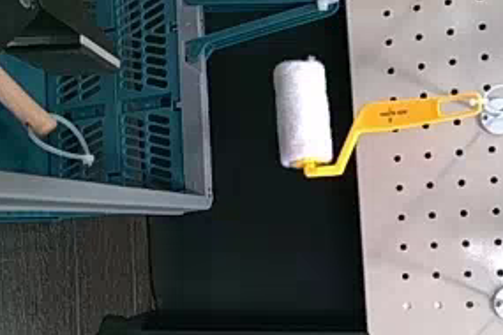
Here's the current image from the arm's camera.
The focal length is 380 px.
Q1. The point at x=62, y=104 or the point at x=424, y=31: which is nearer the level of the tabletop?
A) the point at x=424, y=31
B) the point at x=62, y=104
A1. A

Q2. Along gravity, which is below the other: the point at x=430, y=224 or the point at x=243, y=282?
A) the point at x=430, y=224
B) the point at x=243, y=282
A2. B

